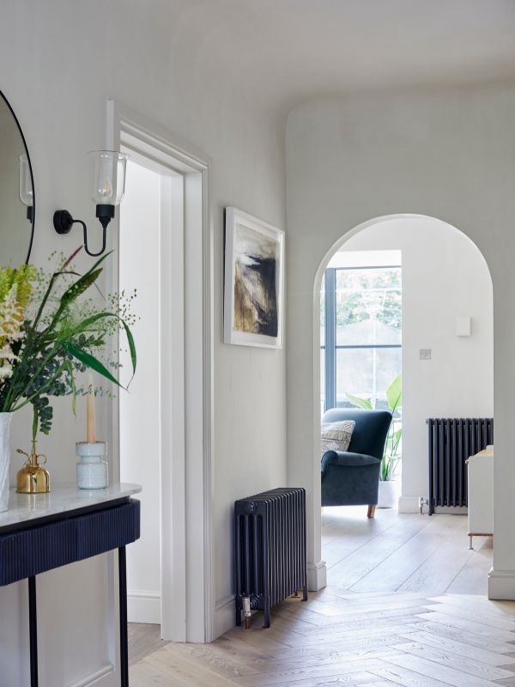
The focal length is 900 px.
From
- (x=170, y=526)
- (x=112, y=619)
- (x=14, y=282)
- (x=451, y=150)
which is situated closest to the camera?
(x=14, y=282)

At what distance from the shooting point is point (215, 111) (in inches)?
168

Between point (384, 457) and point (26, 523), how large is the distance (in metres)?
6.67

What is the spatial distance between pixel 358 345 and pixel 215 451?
5.12 meters

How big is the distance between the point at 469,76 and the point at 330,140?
2.77ft

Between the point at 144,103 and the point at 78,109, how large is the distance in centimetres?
54

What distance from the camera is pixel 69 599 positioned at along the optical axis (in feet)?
9.69

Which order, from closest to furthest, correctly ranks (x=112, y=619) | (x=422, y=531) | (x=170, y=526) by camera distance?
1. (x=112, y=619)
2. (x=170, y=526)
3. (x=422, y=531)

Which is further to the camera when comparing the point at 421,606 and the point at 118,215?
the point at 421,606

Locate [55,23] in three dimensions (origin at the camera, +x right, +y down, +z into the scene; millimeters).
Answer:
(-656, -1038, 2928)

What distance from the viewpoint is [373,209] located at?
5.11 meters

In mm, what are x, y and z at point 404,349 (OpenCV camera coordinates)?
(1336, 51, 8180)

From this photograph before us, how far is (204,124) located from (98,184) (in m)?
1.44

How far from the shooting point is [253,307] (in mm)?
4602

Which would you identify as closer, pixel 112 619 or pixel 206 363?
pixel 112 619

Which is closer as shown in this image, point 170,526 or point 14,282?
point 14,282

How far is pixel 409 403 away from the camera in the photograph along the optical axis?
26.7 ft

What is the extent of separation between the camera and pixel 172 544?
4.09 m

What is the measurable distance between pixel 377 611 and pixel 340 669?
93 cm

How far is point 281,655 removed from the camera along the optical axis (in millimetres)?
3854

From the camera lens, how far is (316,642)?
13.2 ft

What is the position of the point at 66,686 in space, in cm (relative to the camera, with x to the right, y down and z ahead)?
(-62, 112, 293)

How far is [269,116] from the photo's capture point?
5.01 meters
